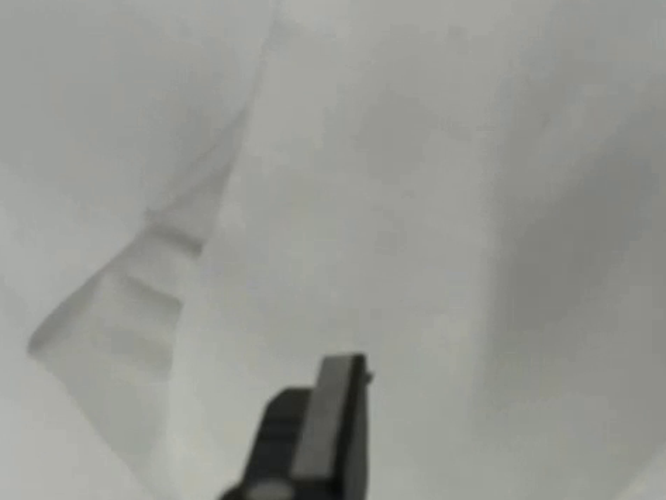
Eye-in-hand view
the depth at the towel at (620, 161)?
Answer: 22.2 centimetres
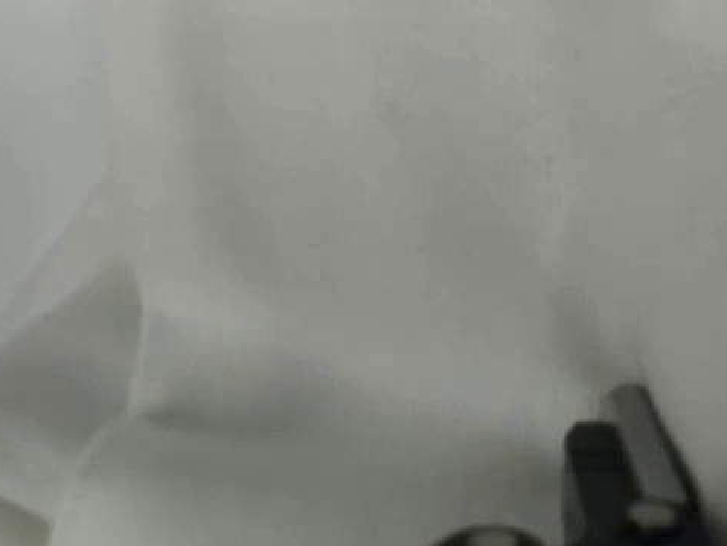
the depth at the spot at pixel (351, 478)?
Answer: 16.2 centimetres
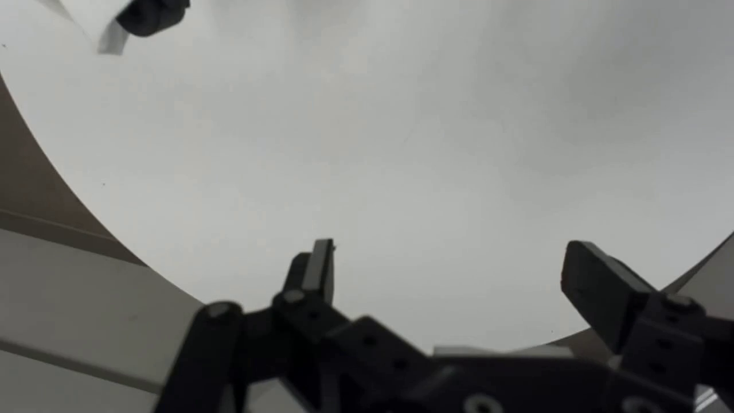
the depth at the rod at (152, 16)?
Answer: 20.0 centimetres
